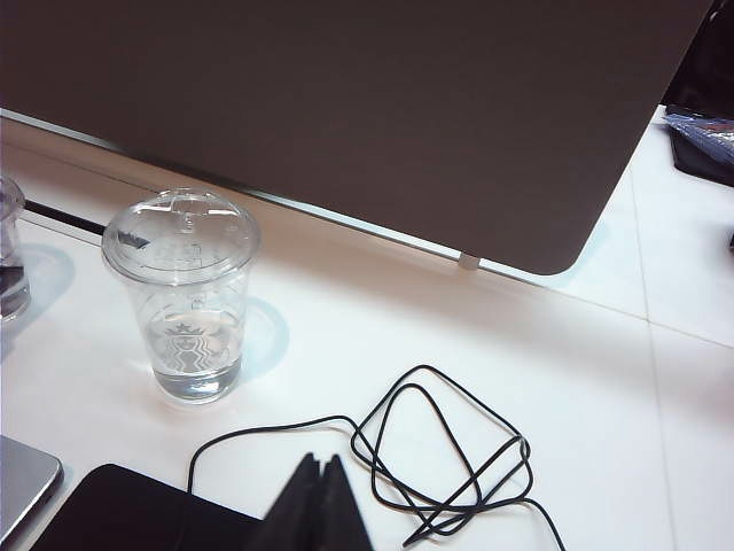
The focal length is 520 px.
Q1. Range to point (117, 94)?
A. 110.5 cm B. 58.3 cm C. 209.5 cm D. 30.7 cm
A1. B

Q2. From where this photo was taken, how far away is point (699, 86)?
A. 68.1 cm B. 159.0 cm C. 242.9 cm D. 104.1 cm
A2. C

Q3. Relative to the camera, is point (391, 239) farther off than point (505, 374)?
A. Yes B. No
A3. A

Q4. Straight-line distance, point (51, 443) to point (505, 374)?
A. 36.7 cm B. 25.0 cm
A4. A

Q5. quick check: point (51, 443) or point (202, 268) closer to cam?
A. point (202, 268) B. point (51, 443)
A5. A

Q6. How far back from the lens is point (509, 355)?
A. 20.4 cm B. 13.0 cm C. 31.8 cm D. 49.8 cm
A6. D

